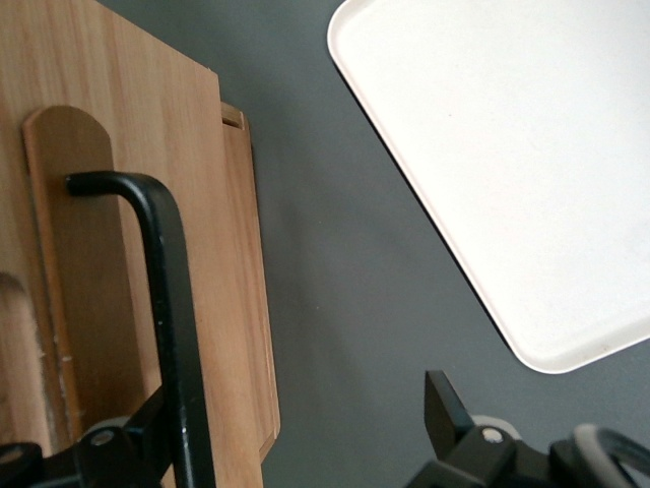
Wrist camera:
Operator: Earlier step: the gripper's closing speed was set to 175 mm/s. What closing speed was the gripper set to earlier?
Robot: 175 mm/s
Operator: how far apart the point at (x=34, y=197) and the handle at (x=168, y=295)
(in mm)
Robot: ~53mm
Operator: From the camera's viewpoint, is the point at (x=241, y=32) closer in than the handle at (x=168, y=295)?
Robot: No
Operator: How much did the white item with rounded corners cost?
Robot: I can't tell its price from the photo.
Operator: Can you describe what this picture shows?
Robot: A wooden piece with a curved black handle stands on a grey surface beside a white tray with rounded corners, with black gripper parts along the bottom edge.
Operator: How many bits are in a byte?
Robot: Eight bits
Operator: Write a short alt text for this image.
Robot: Wrist-camera view of a wooden object with a black handle next to a white tray on a grey surface.
